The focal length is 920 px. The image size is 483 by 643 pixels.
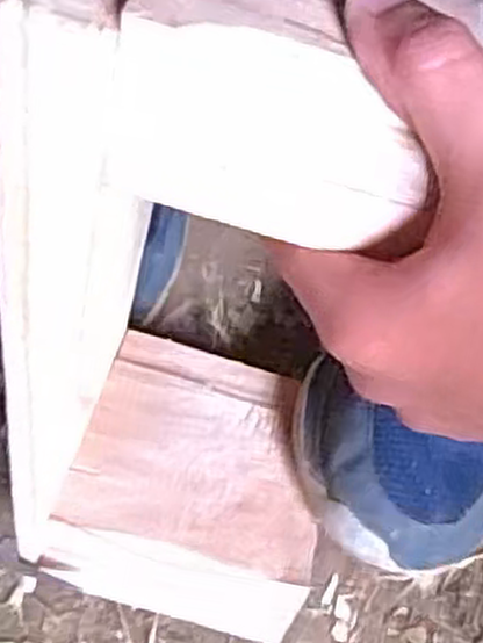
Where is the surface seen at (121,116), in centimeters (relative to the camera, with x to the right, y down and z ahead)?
(-2.8, -4.8, 22.5)

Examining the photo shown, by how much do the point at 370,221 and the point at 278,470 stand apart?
19.5cm

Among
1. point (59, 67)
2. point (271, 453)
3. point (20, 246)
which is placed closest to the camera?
point (59, 67)

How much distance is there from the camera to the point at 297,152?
0.743ft

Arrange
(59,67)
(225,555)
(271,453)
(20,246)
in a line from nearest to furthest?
(59,67)
(20,246)
(225,555)
(271,453)

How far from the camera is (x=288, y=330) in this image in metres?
0.499

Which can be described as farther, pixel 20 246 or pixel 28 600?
pixel 28 600

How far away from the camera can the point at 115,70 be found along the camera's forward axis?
0.217m

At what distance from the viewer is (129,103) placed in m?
0.223

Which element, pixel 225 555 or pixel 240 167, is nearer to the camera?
pixel 240 167

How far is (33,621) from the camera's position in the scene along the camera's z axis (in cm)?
44.7

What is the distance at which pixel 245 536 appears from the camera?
378mm

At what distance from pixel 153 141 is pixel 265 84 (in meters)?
0.032

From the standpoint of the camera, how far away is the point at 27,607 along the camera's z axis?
44.9 centimetres

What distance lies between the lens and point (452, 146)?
0.199 metres

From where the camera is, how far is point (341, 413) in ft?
1.296

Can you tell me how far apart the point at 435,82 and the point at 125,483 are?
0.237m

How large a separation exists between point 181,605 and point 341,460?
93 millimetres

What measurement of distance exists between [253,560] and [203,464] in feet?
0.160

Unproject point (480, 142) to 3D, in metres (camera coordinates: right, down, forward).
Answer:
(0.051, -0.038, 0.197)

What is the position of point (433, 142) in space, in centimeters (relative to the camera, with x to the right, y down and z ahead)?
(4.2, -3.9, 20.3)

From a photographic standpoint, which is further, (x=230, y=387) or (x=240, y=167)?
(x=230, y=387)

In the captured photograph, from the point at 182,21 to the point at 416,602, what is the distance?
332mm
